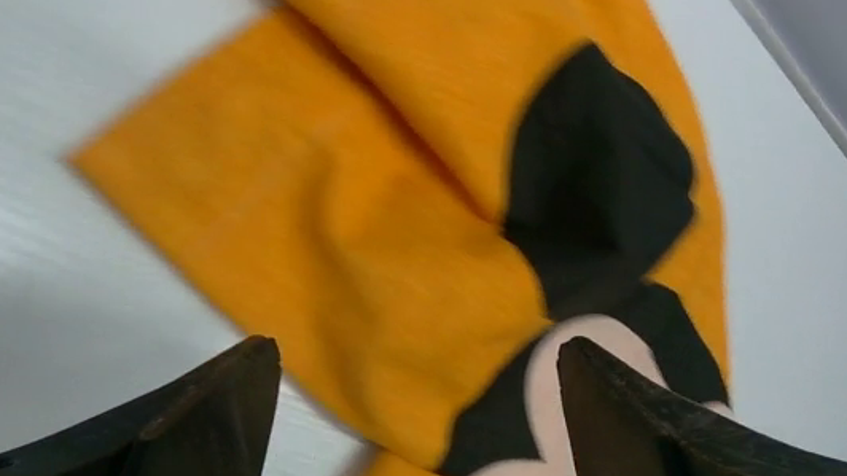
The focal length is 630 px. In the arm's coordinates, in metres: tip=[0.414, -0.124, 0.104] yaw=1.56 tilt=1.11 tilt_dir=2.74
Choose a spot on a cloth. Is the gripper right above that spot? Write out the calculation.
Cloth: at (437, 174)
Going straight down, the gripper lands at: (280, 347)
Offset right in the image: about 0.060 m
Offset up in the image: about 0.069 m
Image right, in the arm's axes = (cos(yaw), sin(yaw)) = (cos(1.56), sin(1.56)) = (0.011, 1.000)
Image up, in the arm's axes = (-sin(yaw), cos(yaw)) = (-1.000, 0.011)
Move = offset right * image right + offset up * image up = 0.060 * (0.011, 1.000) + 0.069 * (-1.000, 0.011) = (-0.068, 0.061) m
Goal = tip + move = (0.414, -0.124) + (-0.068, 0.061) = (0.346, -0.063) m
Distance to move = sqrt((-0.068)^2 + 0.061^2) = 0.091 m
Lined up (within 0.02 m)? 0.091 >= 0.02, so no
